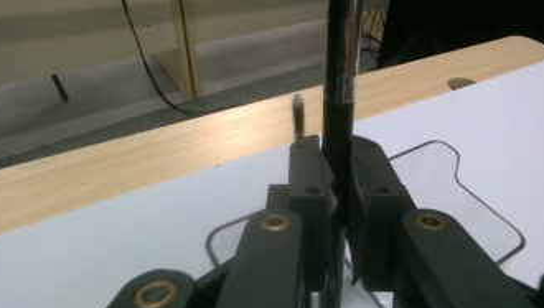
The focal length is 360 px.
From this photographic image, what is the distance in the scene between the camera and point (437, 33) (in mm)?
1393

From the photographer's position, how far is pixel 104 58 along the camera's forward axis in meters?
1.242

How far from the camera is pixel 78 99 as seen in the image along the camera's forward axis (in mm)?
1541

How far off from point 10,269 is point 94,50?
1.142 metres

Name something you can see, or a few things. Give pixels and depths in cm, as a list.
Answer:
- pen [340,70]: 8.3 cm

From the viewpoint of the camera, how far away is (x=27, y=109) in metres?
1.485

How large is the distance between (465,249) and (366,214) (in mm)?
21

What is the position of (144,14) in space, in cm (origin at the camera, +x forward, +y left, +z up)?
(121.9, 42.7, 47.2)

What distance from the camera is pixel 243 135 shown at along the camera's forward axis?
37.2 cm

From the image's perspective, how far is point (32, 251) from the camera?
24.5 centimetres

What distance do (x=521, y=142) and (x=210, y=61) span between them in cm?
160.1

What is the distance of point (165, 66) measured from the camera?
5.292ft

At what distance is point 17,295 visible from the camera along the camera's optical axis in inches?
8.77

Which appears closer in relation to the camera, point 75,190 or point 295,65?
point 75,190

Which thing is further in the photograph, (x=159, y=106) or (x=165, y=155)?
(x=159, y=106)

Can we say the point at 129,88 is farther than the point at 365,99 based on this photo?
Yes

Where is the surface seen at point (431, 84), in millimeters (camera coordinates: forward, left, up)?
(454, -210, 91)

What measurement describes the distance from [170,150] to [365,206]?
30.1cm
